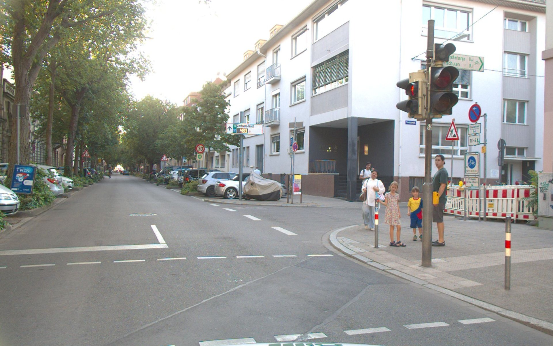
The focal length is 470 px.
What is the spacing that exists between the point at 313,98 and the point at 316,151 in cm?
306

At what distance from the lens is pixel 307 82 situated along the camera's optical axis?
2869cm

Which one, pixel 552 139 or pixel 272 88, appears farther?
pixel 272 88

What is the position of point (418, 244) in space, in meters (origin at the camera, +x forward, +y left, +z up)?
(9.72, -2.87, -1.47)

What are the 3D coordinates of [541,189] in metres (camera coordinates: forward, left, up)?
(12.43, -6.97, -0.50)

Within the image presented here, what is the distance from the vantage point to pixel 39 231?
11099 millimetres

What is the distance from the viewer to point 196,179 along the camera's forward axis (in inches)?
1262

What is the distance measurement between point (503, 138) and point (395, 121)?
19.1ft

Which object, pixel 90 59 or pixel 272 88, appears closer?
pixel 90 59

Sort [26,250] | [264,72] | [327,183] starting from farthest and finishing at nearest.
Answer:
[264,72] > [327,183] > [26,250]

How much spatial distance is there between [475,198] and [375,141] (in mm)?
10394

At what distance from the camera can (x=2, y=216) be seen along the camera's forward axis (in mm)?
10686

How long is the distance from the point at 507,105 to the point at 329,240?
23.2 metres

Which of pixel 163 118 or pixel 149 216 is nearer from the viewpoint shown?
pixel 149 216

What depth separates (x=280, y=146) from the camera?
33151mm

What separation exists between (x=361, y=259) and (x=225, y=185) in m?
16.7

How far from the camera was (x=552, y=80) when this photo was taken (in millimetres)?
12683

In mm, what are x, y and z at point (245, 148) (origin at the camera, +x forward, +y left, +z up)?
(42545, 3228, 1904)

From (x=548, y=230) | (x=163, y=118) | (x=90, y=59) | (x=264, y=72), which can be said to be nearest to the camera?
(x=548, y=230)

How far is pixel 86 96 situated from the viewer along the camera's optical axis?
32.7 m

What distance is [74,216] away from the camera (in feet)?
47.7

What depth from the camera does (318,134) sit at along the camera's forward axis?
28.5 metres

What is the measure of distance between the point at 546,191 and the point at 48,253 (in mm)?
11891
